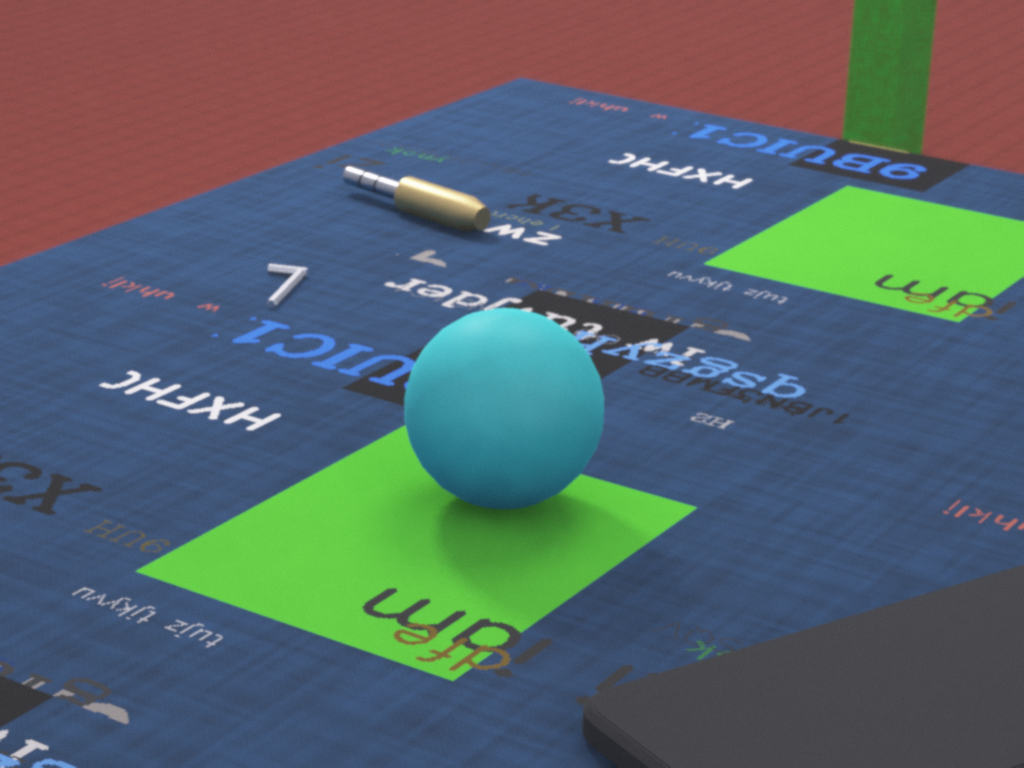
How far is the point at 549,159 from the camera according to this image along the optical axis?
2.901ft

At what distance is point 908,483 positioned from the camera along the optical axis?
0.618 metres

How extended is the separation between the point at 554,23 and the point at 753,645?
4299 mm

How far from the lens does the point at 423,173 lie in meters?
0.862

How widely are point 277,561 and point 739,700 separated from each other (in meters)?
0.127

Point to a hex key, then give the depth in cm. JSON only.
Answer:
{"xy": [289, 284], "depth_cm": 73.7}

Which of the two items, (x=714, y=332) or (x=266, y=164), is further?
(x=266, y=164)

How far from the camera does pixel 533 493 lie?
1.897 feet

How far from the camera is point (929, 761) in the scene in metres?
0.471

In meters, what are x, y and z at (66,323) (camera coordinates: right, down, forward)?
(-0.133, -0.018, 0.706)

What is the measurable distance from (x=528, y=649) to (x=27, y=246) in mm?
2921

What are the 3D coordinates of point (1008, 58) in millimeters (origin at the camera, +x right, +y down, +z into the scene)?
(962, -631, 4597)

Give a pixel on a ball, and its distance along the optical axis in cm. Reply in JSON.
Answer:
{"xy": [504, 408], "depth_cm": 56.5}

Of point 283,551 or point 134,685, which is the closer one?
point 134,685

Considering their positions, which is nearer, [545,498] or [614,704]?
[614,704]

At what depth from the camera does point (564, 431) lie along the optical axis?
57.1 cm

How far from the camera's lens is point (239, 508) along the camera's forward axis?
59.0cm

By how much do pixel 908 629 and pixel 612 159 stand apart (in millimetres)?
392

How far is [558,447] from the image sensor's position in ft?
1.874
